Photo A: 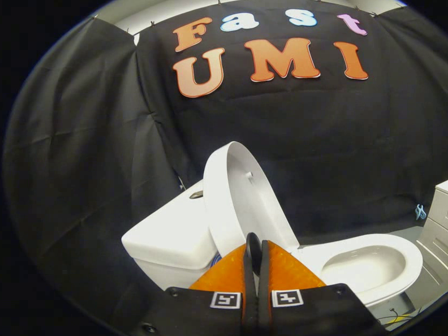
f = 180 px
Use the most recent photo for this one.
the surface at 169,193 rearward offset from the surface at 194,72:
0.204 m
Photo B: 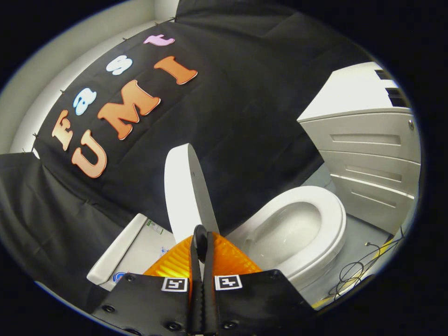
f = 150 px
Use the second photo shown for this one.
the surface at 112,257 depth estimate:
0.269 m
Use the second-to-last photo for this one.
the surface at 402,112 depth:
0.568 m
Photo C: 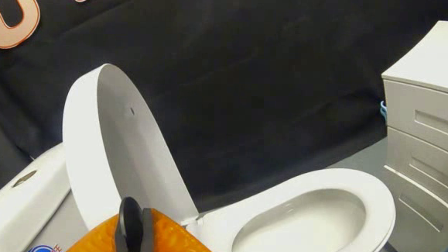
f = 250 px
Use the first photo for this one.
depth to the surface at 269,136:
0.862 m
